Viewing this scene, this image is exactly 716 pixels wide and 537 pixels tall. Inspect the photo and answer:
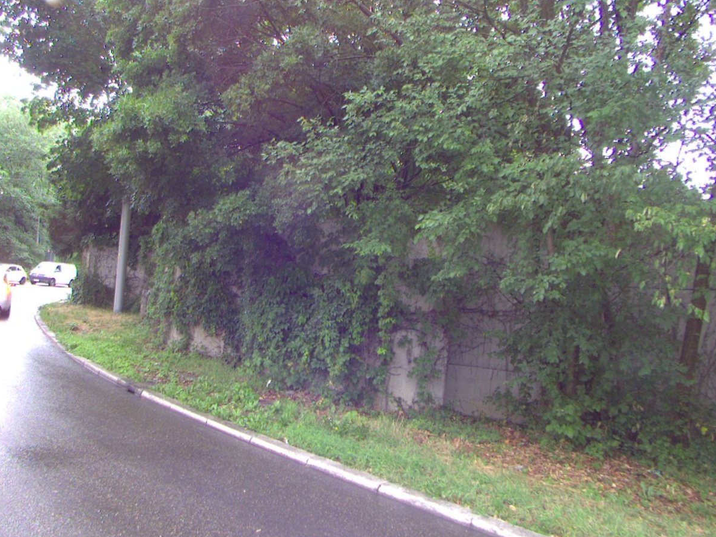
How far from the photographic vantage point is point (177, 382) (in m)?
10.0

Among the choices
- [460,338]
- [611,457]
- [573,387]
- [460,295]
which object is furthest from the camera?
[460,338]

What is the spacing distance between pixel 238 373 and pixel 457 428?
420 cm

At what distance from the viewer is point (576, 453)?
25.7ft

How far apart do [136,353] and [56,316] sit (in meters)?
8.46

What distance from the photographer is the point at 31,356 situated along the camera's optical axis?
1128 centimetres

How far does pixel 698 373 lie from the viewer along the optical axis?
8384 millimetres

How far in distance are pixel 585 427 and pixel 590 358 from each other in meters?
1.45

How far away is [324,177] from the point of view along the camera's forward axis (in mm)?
6935

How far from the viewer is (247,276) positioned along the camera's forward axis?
1304 cm

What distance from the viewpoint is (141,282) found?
23.7 m

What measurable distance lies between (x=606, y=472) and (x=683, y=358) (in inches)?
93.9

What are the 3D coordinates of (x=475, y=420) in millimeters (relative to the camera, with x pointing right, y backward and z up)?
(1896, -9911, -2396)

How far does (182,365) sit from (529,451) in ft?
21.6

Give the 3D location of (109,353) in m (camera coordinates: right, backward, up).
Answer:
(-5.52, -12.54, -1.80)

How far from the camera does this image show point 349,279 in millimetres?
9175

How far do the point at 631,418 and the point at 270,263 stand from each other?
605cm

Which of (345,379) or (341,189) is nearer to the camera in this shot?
(341,189)

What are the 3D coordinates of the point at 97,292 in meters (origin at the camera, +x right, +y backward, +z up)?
(-10.91, -23.72, -0.95)

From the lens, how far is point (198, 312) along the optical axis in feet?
43.0

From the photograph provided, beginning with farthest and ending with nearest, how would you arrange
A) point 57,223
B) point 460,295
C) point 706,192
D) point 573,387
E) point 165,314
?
point 57,223 > point 165,314 > point 460,295 > point 573,387 > point 706,192

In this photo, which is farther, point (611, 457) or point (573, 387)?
point (573, 387)

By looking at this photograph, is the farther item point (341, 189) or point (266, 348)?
point (266, 348)
